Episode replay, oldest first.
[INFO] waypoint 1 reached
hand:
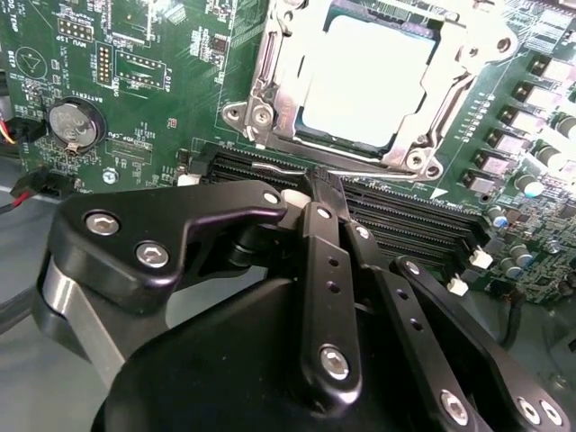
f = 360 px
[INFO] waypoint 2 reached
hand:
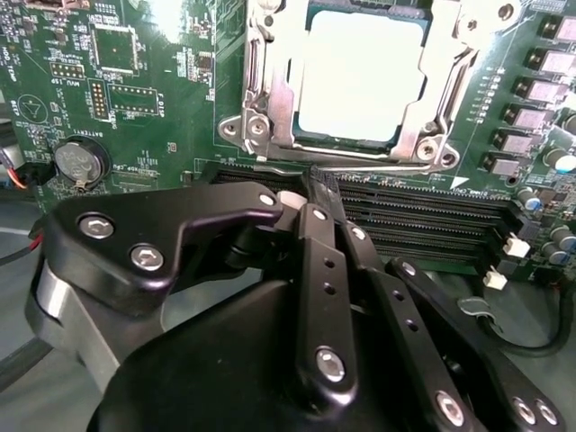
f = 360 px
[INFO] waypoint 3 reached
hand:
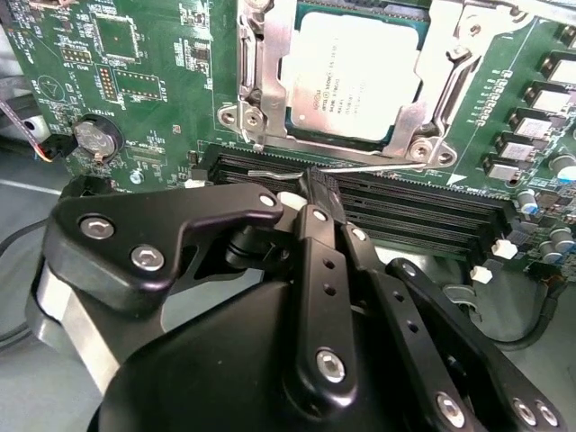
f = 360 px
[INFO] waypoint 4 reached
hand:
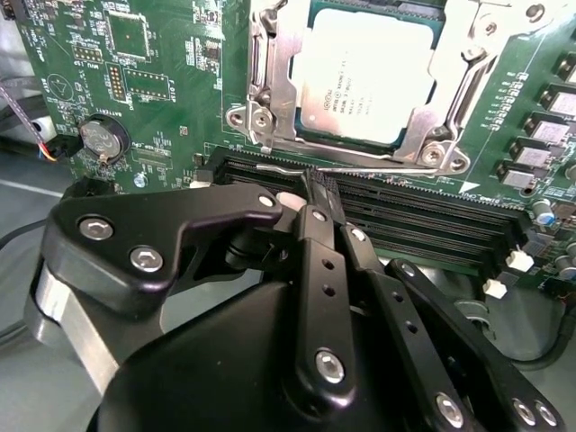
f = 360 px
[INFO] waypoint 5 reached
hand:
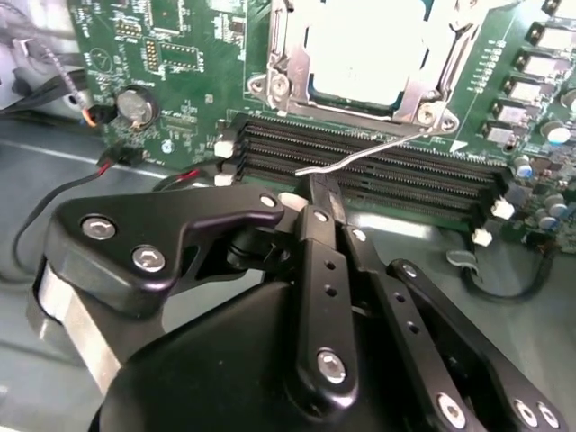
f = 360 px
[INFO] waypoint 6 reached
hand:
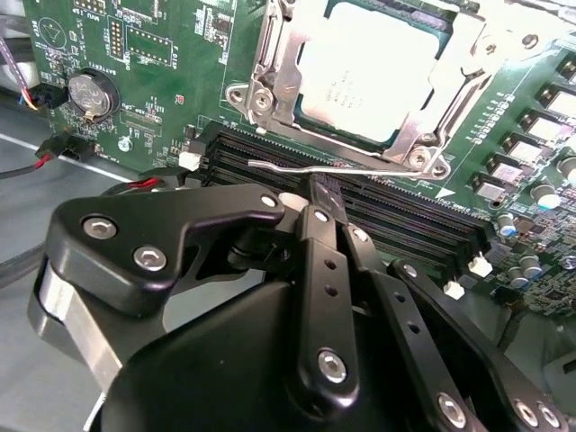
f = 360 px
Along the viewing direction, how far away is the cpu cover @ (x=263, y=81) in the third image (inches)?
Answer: 5.2
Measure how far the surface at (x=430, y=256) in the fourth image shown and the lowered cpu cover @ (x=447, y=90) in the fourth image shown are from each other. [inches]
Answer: 3.3
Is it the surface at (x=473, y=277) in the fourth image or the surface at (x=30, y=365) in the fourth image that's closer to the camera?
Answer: surface at (x=30, y=365) in the fourth image
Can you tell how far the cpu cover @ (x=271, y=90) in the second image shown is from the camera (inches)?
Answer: 5.3
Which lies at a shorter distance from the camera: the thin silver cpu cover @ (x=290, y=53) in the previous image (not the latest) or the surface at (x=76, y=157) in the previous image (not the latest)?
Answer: thin silver cpu cover @ (x=290, y=53) in the previous image (not the latest)
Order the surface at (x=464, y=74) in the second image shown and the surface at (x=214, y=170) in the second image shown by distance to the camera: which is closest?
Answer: surface at (x=464, y=74) in the second image shown
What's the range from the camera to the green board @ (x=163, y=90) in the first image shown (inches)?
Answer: 5.8
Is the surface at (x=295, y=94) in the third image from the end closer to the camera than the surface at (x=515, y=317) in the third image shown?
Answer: Yes
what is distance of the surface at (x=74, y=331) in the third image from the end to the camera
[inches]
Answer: 2.7
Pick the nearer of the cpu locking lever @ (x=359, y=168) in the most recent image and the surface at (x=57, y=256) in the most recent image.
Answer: surface at (x=57, y=256) in the most recent image
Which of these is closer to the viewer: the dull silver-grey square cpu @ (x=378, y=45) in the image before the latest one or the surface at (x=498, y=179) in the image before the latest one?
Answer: dull silver-grey square cpu @ (x=378, y=45) in the image before the latest one
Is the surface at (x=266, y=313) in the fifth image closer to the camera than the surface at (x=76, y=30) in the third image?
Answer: Yes
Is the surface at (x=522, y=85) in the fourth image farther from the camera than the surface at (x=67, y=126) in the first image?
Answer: No
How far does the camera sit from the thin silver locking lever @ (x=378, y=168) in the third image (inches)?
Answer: 6.1
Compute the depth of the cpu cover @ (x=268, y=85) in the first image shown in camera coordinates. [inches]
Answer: 5.5
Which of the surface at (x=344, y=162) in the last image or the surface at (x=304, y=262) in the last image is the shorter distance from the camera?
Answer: surface at (x=304, y=262) in the last image
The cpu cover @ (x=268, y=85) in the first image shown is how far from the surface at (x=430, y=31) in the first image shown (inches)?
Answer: 2.5
